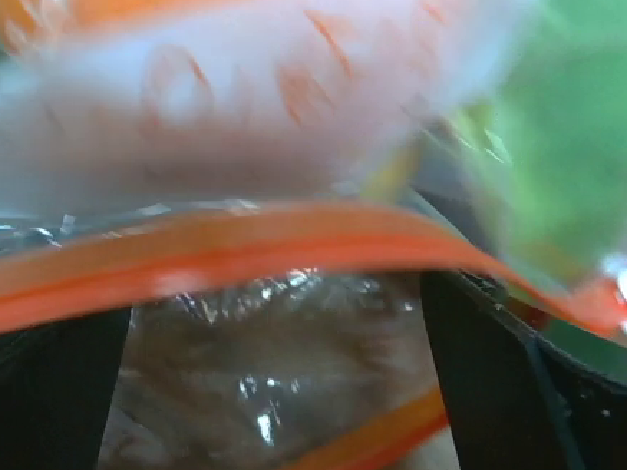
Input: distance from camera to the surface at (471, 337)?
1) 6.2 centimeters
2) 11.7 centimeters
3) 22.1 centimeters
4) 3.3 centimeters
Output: 2)
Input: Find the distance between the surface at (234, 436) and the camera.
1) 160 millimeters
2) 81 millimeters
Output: 1)
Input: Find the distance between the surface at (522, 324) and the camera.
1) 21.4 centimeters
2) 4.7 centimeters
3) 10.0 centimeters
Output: 3)
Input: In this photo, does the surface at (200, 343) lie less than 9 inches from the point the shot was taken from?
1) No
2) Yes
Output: 2)
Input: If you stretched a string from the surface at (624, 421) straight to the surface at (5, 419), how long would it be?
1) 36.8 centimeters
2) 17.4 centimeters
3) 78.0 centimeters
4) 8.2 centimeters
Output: 4)
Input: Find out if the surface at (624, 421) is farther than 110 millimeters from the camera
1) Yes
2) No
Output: 2)
